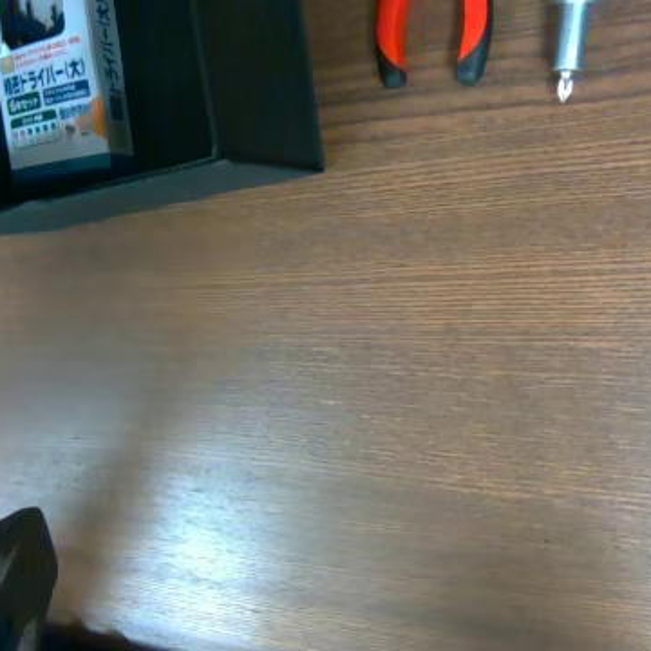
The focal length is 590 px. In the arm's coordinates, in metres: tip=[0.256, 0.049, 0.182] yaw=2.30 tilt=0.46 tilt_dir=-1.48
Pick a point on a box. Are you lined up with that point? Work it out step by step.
Box: at (55, 47)
Spot straight below the gripper: (521, 338)
Error right in the image ≈ -0.247 m
Error up in the image ≈ 0.145 m
Image right, in the arm's axes = (cos(yaw), sin(yaw)) = (cos(2.30), sin(2.30)) = (-0.666, 0.746)
Image up, in the arm's axes = (-sin(yaw), cos(yaw)) = (-0.746, -0.666)
Move = error right * image right + error up * image up = -0.247 * (-0.666, 0.746) + 0.145 * (-0.746, -0.666) = (0.056, -0.281) m
Target = tip + move = (0.256, 0.049) + (0.056, -0.281) = (0.312, -0.232) m
Length of the move = sqrt(0.056^2 + (-0.281)^2) = 0.287 m
Lined up (within 0.02 m)? 0.287 >= 0.02, so no
